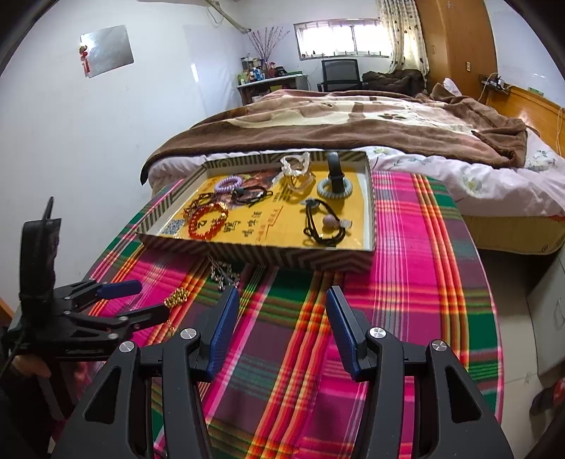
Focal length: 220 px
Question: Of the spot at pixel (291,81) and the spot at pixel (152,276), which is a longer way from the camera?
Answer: The spot at pixel (291,81).

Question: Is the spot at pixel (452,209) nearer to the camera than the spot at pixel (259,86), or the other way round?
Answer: The spot at pixel (452,209).

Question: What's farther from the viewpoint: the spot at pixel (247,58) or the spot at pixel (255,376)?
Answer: The spot at pixel (247,58).

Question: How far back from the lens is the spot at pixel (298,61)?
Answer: 2.02 meters.

